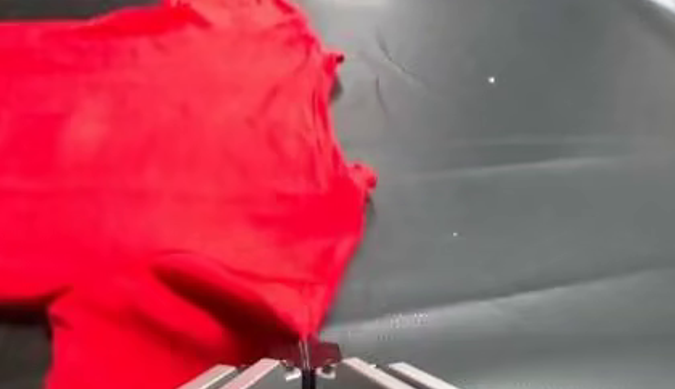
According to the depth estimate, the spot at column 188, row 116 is 42.7 cm from the camera.
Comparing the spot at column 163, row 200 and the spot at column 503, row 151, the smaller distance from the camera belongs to the spot at column 163, row 200.
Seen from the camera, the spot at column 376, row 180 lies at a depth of 39.2 cm.
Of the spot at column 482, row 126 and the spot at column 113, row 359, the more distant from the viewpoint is the spot at column 482, row 126.
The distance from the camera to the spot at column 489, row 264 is 33.5 cm.
